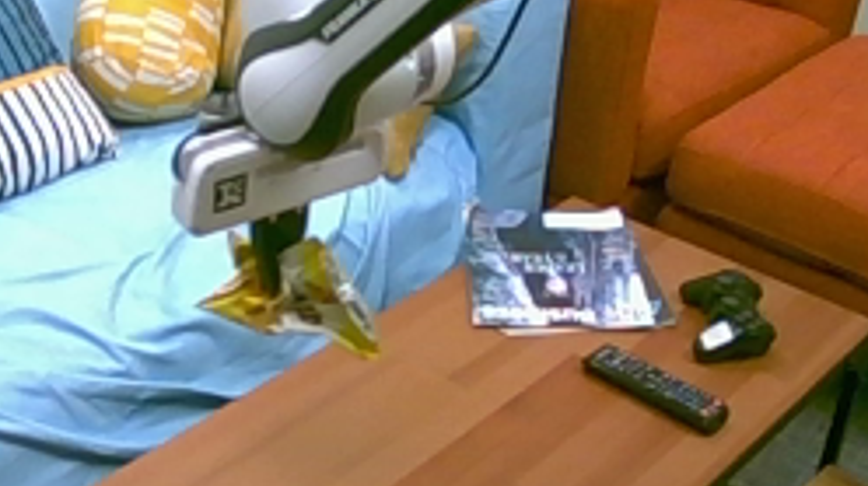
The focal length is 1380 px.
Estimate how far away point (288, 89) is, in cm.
93.7
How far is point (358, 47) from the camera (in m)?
0.90
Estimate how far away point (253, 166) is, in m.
1.12
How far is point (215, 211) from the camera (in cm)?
111.9
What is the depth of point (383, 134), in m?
1.18
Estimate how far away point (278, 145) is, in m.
0.97
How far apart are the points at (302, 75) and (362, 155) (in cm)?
25.9
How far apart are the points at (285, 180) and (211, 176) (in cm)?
7.6
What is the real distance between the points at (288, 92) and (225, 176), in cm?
18.3
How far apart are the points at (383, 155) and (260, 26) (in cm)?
19.9
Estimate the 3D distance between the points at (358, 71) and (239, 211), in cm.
25.2
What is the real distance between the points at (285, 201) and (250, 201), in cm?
3.7
